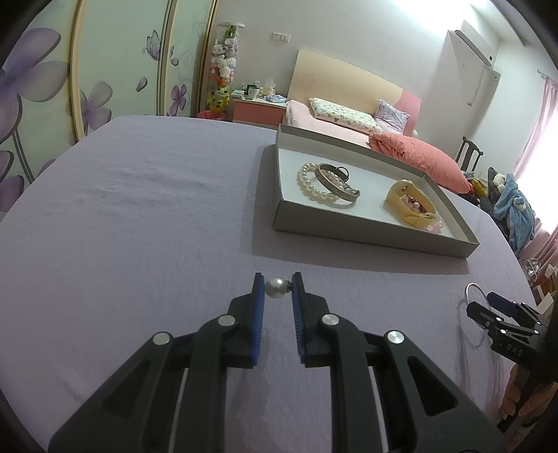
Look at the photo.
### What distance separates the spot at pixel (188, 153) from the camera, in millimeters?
Looks like 268 millimeters.

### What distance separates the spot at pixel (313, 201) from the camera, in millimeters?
Looks like 244 millimeters.

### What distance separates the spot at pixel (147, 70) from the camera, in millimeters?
Looks like 804 millimeters.

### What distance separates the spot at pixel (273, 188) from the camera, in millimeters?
Looks like 249 millimeters.

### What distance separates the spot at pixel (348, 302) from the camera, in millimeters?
Looks like 163 millimeters.

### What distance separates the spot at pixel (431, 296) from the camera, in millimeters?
Looks like 183 millimeters.

